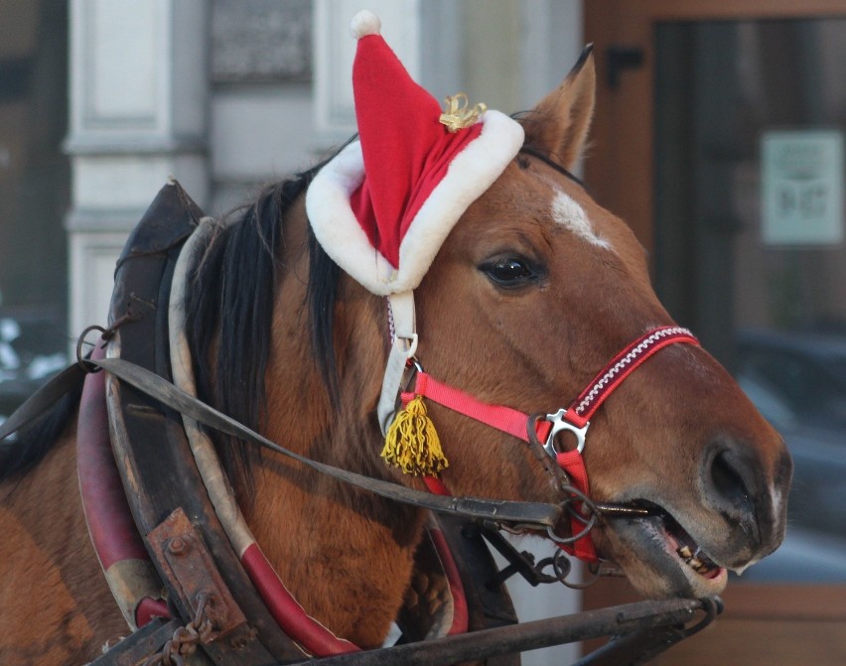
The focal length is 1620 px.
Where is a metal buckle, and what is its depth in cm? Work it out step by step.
Pixel: (566, 426)
Endpoints: (547, 436), (589, 427)
Apparent size = sqrt((589 - 547)^2 + (436 - 427)^2) = 43 px
True size: about 5.0 cm
Depth = focal length * true size / apparent size = 1620 * 5.0 / 43 = 188.4 cm
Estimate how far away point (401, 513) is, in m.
2.084
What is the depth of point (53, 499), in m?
2.079
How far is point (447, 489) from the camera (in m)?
2.019
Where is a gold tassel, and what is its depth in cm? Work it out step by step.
Pixel: (414, 442)
Endpoints: (406, 405), (424, 475)
Apparent size = sqrt((424 - 406)^2 + (475 - 405)^2) = 72 px
True size: about 8.8 cm
Depth = focal length * true size / apparent size = 1620 * 8.8 / 72 = 198.0 cm
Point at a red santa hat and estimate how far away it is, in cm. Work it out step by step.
Pixel: (403, 170)
Endpoints: (371, 291), (425, 90)
Apparent size = sqrt((425 - 371)^2 + (291 - 90)^2) = 208 px
True size: about 25.7 cm
Depth = focal length * true size / apparent size = 1620 * 25.7 / 208 = 200.2 cm
